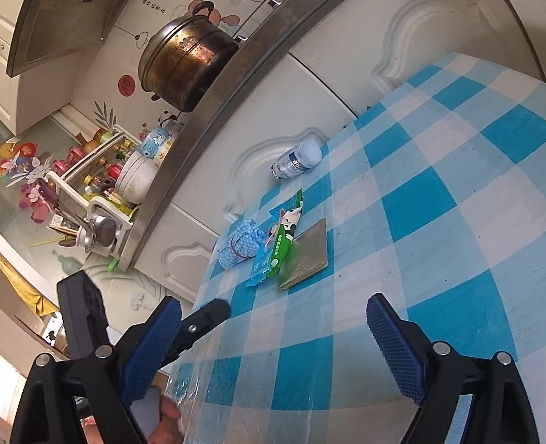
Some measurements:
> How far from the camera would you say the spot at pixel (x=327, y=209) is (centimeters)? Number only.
27.5
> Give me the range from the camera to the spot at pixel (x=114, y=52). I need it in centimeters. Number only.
73.9
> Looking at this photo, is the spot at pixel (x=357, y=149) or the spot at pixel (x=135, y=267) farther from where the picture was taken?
spot at pixel (x=135, y=267)
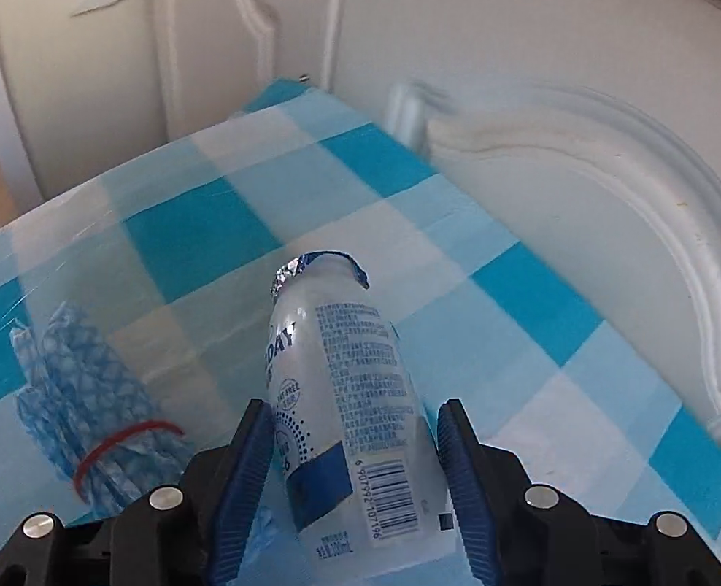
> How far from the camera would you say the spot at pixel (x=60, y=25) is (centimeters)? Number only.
46.3
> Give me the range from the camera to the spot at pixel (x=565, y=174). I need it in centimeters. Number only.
18.7
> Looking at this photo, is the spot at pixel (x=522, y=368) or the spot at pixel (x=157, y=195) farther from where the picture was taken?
spot at pixel (x=157, y=195)
